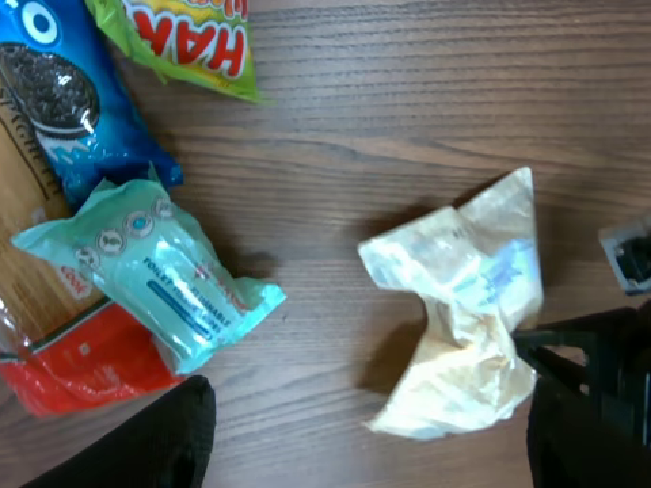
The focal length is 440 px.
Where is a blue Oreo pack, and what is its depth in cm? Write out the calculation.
Position in the image: (37, 34)
Edge pixels: (27, 114), (113, 66)
Size in the image = sqrt((113 - 27)^2 + (114 - 66)^2) = 98 px
Physical size ≈ 4.5 cm
Distance = focal length * physical size / size in the image = 440 * 4.5 / 98 = 20.2 cm
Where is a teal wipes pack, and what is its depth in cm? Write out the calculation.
Position in the image: (134, 241)
Edge pixels: (80, 208), (235, 342)
Size in the image = sqrt((235 - 80)^2 + (342 - 208)^2) = 205 px
Physical size ≈ 10.9 cm
Distance = focal length * physical size / size in the image = 440 * 10.9 / 205 = 23.4 cm
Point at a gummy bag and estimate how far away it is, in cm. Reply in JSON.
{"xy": [182, 35], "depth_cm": 20.0}
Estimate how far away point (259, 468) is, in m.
0.34
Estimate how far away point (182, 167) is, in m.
0.26
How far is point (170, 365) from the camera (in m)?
0.26
